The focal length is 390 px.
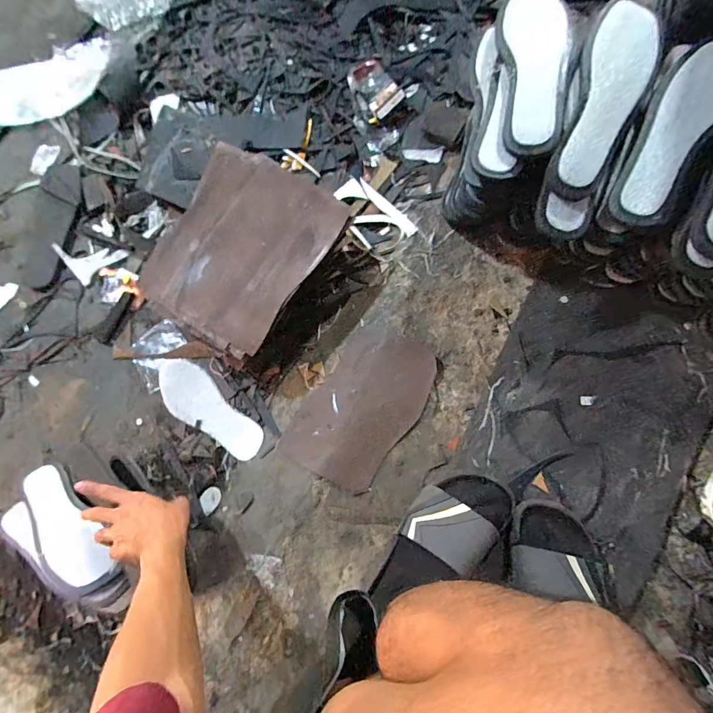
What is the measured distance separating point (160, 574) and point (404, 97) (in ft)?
2.61

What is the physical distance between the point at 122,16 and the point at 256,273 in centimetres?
66.9

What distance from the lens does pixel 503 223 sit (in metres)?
0.63

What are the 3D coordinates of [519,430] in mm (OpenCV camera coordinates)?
(234, 107, 567)

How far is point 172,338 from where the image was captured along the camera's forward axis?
707mm

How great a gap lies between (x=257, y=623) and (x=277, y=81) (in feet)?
2.96

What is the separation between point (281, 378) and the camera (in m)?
0.67

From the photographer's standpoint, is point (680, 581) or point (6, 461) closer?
point (680, 581)

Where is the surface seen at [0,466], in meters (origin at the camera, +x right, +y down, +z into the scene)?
(-0.616, 0.190, 0.682)

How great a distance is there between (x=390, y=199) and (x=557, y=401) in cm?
44.1

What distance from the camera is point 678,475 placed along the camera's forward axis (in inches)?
20.96

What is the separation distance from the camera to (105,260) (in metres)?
0.74

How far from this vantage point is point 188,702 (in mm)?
286

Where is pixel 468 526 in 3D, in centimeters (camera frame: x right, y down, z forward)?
(14.3, 21.7, 50.2)

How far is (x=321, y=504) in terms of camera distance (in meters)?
0.57

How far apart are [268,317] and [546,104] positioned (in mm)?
443

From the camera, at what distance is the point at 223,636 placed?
54.7 centimetres

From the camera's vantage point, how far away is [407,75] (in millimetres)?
718

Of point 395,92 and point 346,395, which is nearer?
point 346,395

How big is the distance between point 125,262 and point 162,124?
264 mm

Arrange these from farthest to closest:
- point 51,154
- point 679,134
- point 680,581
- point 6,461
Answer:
point 51,154 > point 6,461 > point 680,581 > point 679,134

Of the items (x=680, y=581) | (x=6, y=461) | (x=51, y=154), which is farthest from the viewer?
(x=51, y=154)

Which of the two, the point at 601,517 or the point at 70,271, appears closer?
the point at 601,517
